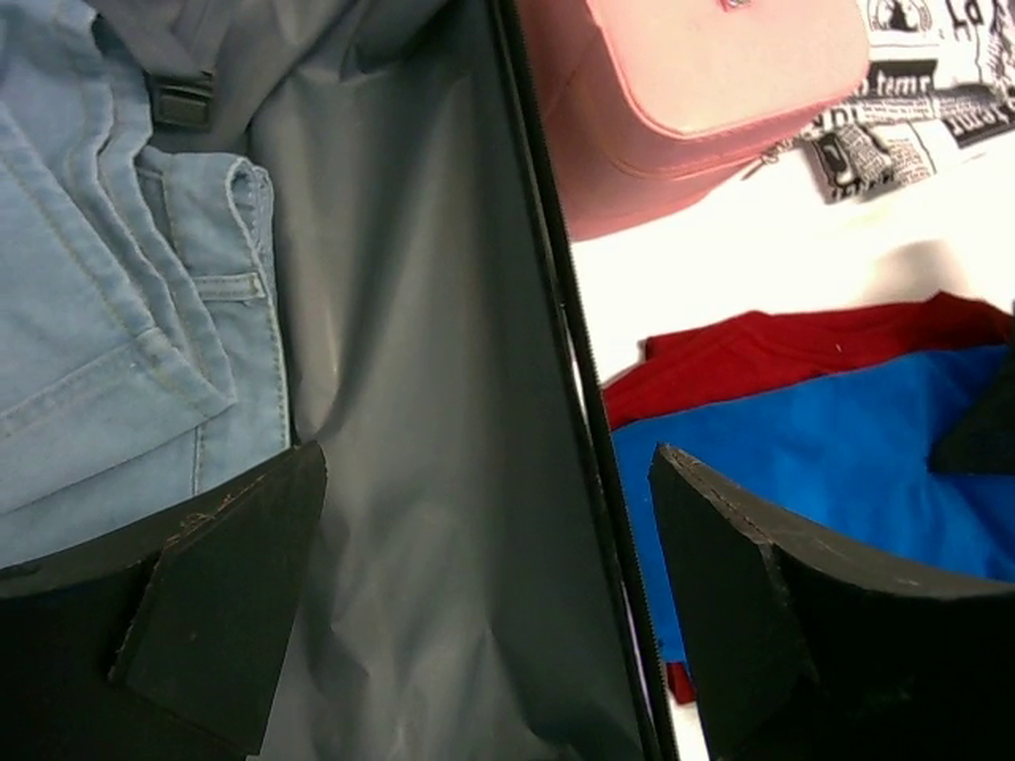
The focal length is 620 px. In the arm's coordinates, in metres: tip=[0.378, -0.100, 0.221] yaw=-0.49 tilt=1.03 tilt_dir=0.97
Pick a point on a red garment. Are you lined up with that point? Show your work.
Red garment: pixel (755, 352)
Going straight down, the gripper lands at: (436, 468)
Gap right in the image ≈ 0.191 m
Gap up in the image ≈ 0.068 m
Image right, in the arm's axes = (cos(yaw), sin(yaw)) = (cos(-0.49), sin(-0.49)) = (0.882, -0.471)
Image up, in the arm's axes = (-sin(yaw), cos(yaw)) = (0.471, 0.882)
Move = gap right × image right + gap up × image up = 0.191 × (0.882, -0.471) + 0.068 × (0.471, 0.882) = (0.200, -0.030) m
Goal = tip + move = (0.378, -0.100) + (0.200, -0.030) = (0.578, -0.130) m
Length of the move = √(0.200² + (-0.030)²) = 0.202 m
Lined up (within 0.02 m)? 0.202 ≥ 0.02, so no
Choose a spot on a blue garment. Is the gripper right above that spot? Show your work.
Blue garment: pixel (833, 447)
Going straight down, the gripper lands at: (436, 468)
Gap right in the image ≈ 0.237 m
Gap up in the image ≈ 0.011 m
Image right, in the arm's axes = (cos(yaw), sin(yaw)) = (cos(-0.49), sin(-0.49)) = (0.882, -0.471)
Image up, in the arm's axes = (-sin(yaw), cos(yaw)) = (0.471, 0.882)
Move = gap right × image right + gap up × image up = 0.237 × (0.882, -0.471) + 0.011 × (0.471, 0.882) = (0.214, -0.102) m
Goal = tip + move = (0.378, -0.100) + (0.214, -0.102) = (0.592, -0.202) m
Length of the move = √(0.214² + (-0.102)²) = 0.237 m
Lined up (within 0.02 m)? 0.237 ≥ 0.02, so no
